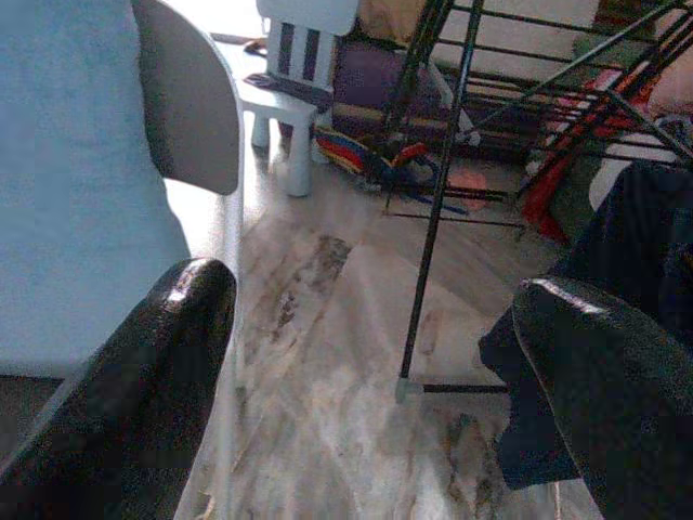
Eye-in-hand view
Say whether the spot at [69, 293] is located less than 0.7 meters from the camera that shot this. yes
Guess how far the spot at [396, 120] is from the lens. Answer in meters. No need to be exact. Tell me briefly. The distance from the camera to the spot at [396, 120] is 1.20 meters.
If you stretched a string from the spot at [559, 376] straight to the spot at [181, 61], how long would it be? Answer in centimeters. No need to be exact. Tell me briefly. The spot at [559, 376] and the spot at [181, 61] are 46 centimeters apart.
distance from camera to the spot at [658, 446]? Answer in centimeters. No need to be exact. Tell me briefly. The spot at [658, 446] is at a depth of 6 centimeters.
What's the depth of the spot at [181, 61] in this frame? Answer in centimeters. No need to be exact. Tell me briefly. From where the picture was taken, the spot at [181, 61] is about 44 centimeters away.
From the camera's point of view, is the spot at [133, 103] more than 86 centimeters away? no
